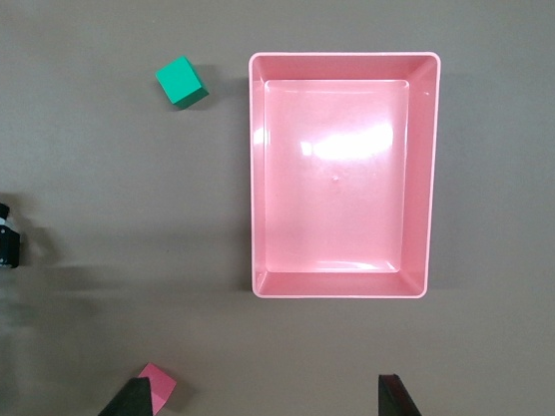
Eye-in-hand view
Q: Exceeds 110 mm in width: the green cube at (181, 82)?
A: no
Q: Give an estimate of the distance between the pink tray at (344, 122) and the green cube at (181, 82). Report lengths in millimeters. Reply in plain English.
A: Approximately 245 mm.
